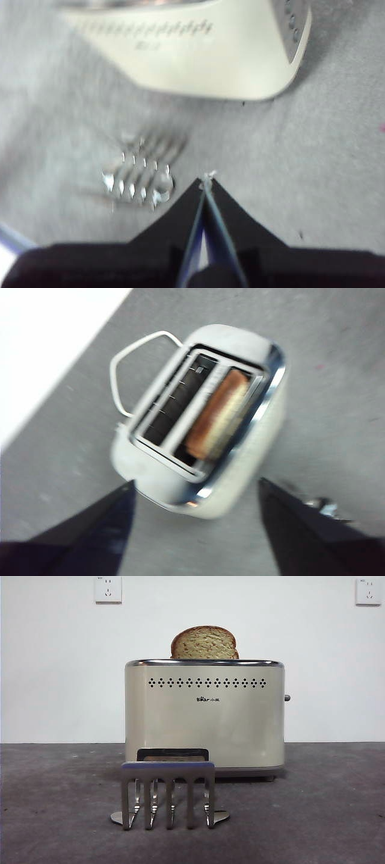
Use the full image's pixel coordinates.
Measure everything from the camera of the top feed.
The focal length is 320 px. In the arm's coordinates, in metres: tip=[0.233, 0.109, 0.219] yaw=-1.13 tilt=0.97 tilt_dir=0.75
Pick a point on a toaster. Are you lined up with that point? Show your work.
Toaster: at (213, 54)
Spot straight below the gripper: (299, 256)
Gap right in the picture ≈ -0.037 m
Gap up in the picture ≈ 0.163 m
Picture right, in the arm's axes = (cos(yaw), sin(yaw)) = (cos(-1.13), sin(-1.13)) = (0.427, -0.904)
Picture up, in the arm's axes = (-sin(yaw), cos(yaw)) = (0.904, 0.427)
Move = gap right × picture right + gap up × picture up = -0.037 × (0.427, -0.904) + 0.163 × (0.904, 0.427) = (0.132, 0.103) m
New position = tip + move = (0.233, 0.109) + (0.132, 0.103) = (0.365, 0.212) m
Length of the move = √(0.132² + 0.103²) = 0.167 m
Lined up (within 0.02 m)? 0.167 ≥ 0.02, so no
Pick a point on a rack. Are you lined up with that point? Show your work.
Rack: at (139, 173)
Spot straight below the gripper: (299, 256)
Gap right in the picture ≈ -0.188 m
Gap up in the picture ≈ 0.108 m
Picture right, in the arm's axes = (cos(yaw), sin(yaw)) = (cos(-1.13), sin(-1.13)) = (0.427, -0.904)
Picture up, in the arm's axes = (-sin(yaw), cos(yaw)) = (0.904, 0.427)
Move = gap right × picture right + gap up × picture up = -0.188 × (0.427, -0.904) + 0.108 × (0.904, 0.427) = (0.017, 0.216) m
New position = tip + move = (0.233, 0.109) + (0.017, 0.216) = (0.250, 0.325) m
Length of the move = √(0.017² + 0.216²) = 0.217 m
Lined up (within 0.02 m)? 0.217 ≥ 0.02, so no
